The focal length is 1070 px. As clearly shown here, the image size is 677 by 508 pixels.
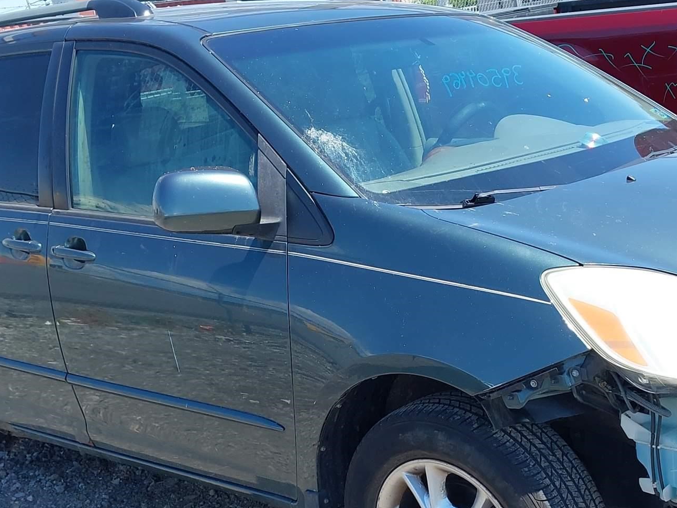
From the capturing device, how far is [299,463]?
3.22m

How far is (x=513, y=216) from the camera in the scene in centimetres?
293

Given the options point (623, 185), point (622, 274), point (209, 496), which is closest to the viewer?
point (622, 274)

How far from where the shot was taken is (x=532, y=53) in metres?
4.20

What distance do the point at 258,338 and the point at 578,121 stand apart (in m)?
1.43

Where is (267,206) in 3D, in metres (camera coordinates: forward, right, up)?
(3.21, -0.21, 0.14)

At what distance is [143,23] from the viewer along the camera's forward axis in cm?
381

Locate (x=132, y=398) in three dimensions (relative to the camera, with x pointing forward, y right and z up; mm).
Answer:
(3726, -715, -503)

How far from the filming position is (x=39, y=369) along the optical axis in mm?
4103

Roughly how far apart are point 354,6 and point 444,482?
6.78 feet

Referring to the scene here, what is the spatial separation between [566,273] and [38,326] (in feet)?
7.13

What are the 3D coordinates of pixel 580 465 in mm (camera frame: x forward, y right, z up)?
(2734, 631, -551)

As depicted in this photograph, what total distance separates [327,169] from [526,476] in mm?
1088

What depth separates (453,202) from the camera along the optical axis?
306 centimetres

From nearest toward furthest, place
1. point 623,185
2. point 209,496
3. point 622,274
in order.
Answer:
point 622,274
point 623,185
point 209,496

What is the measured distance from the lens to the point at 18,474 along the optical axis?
16.2 feet

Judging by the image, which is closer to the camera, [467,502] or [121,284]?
[467,502]

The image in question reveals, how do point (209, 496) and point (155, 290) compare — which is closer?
point (155, 290)

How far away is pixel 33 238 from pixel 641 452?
2.38 m

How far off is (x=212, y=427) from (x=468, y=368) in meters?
1.12

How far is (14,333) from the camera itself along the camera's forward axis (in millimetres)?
4156

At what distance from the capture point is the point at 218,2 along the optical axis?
14.6ft

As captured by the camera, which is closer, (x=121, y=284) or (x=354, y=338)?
(x=354, y=338)
